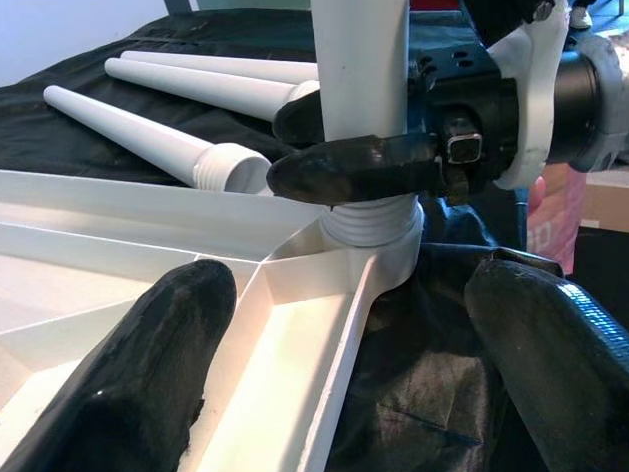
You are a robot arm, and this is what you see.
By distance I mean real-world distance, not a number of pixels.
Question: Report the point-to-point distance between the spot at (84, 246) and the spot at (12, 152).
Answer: 0.227 metres.

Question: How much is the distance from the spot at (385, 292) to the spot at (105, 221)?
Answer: 0.189 metres.

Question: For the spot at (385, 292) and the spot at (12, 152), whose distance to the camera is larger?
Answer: The spot at (12, 152).

